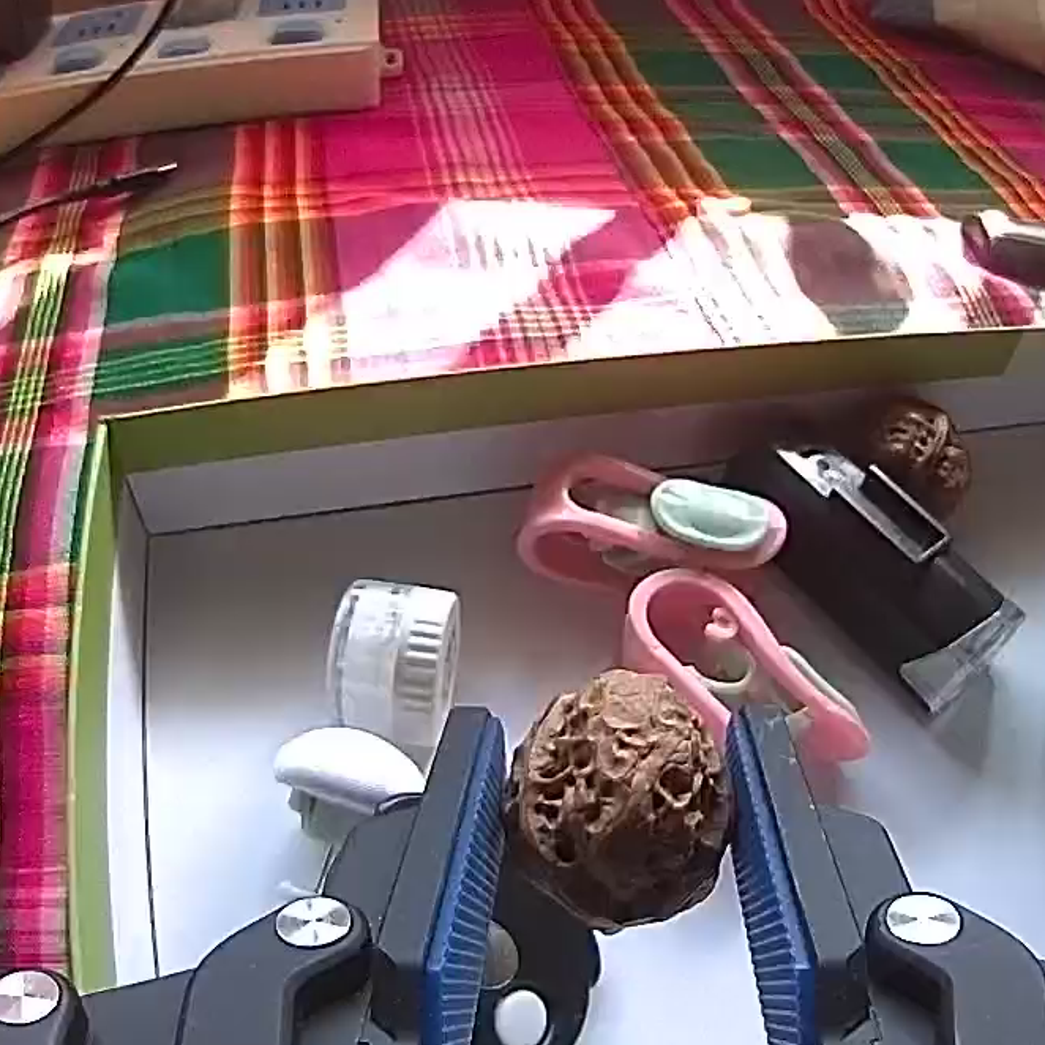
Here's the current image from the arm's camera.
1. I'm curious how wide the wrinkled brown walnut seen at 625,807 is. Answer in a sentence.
For the wrinkled brown walnut seen at 625,807, the width is 2.5 cm.
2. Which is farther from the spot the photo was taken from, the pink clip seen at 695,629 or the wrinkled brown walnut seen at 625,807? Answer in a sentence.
Checking the pink clip seen at 695,629 against the wrinkled brown walnut seen at 625,807, the farther from the camera turns out to be the pink clip.
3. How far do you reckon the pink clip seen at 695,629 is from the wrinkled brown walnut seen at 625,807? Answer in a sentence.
Measured point to point, the pink clip seen at 695,629 and the wrinkled brown walnut seen at 625,807 are 8.0 cm apart.
